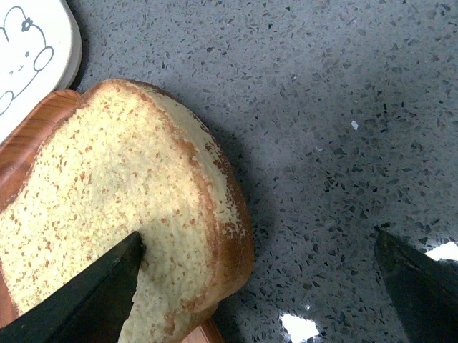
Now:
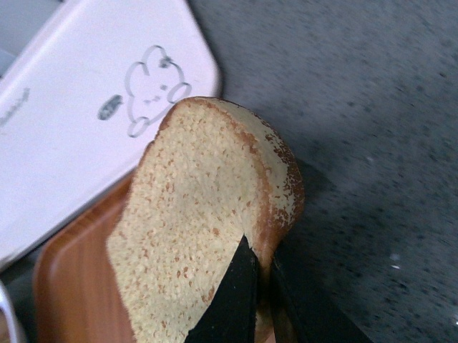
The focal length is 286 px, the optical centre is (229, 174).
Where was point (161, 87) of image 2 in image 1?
[23, 54]
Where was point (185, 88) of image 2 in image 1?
[51, 53]
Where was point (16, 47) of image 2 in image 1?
out of view
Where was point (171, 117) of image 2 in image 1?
moved
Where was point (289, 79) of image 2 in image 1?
[150, 30]
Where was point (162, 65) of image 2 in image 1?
[23, 28]
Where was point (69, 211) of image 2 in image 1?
out of view
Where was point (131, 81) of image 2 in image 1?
out of view
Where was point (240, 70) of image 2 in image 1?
[103, 26]
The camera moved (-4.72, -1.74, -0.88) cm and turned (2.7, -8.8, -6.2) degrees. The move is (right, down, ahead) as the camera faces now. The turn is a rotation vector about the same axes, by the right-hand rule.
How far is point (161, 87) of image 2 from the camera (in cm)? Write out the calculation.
Same point in image 1: (23, 54)
Lens distortion: small
Without the rotation = (23, 54) rotated by (-2.7, 8.8, 6.2) degrees = (98, 62)
Parallax in x = 98 - 161 = -63 px
Pixels from centre = 98 - 229 = -131 px
Depth = (focal length * move right - pixels from centre * move ahead) / parallax = (286 * (-4.72) - (-131) * (-0.88)) / (-63) = (-1349.92 - 115.28) / (-63) = -1465.2 / (-63) = 23.3 cm
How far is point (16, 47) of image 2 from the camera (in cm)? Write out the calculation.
Same point in image 1: out of view, so can't triangulate
Estimated depth: about 35.5 cm
